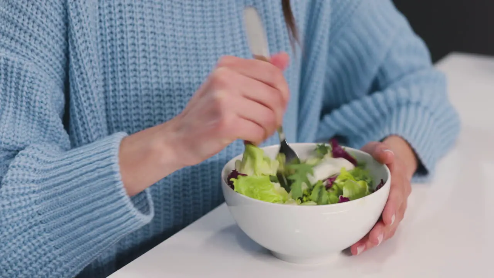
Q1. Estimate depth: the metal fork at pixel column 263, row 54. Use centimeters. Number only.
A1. 77.2

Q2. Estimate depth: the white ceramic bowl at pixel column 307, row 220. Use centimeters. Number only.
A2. 69.0

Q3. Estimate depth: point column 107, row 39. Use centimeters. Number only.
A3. 89.1

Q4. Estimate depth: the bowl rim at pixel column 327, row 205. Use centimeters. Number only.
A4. 68.7

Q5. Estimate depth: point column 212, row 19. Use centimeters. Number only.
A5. 96.1

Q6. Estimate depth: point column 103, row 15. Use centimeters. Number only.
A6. 88.4

